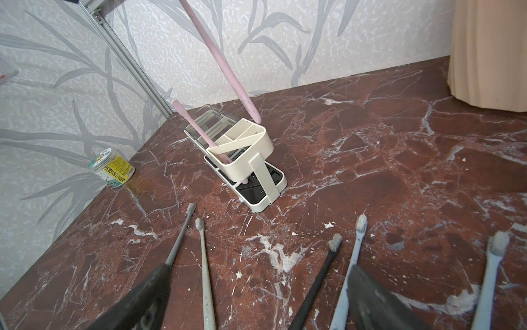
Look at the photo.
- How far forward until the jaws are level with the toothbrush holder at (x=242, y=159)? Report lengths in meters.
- Approximately 0.16 m.
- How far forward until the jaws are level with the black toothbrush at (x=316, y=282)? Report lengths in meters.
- Approximately 0.08 m.
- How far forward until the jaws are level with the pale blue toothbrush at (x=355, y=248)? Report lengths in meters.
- Approximately 0.10 m.
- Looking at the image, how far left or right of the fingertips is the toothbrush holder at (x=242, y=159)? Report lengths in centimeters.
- From here, 2 cm to the left.
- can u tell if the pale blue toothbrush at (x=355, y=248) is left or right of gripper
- Right, that's it.
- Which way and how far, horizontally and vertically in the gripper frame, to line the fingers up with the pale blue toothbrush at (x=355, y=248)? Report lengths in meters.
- You'd move 0.12 m to the right and 0.10 m down.
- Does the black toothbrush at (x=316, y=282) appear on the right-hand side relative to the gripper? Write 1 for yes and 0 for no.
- 1
